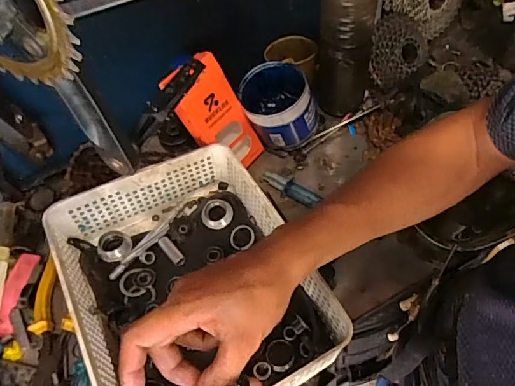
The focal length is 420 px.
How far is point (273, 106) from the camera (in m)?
0.613
